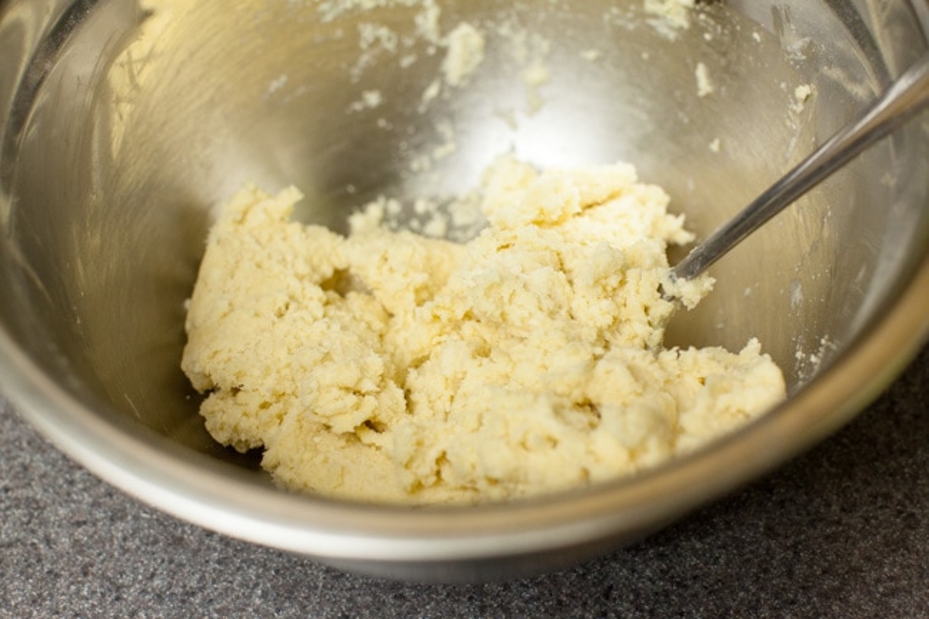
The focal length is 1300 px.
What depth does the camera see the dough located at (462,343) at? (in cm) No need to be exact. Roughly 35 centimetres.
